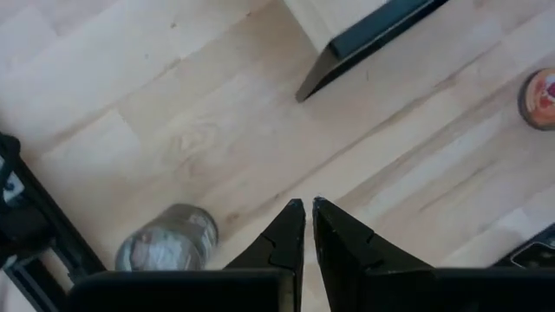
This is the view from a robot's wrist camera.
Between the spot at pixel column 356, row 66 and the spot at pixel column 48, row 292, how far is it, in centimetres? Just the number.
43.9

From the camera, how far is the spot at pixel column 27, row 199, in centimetres? Just the number.
28.7

Range to the spot at pixel column 32, row 250, in centimetres? Just the number.
28.2

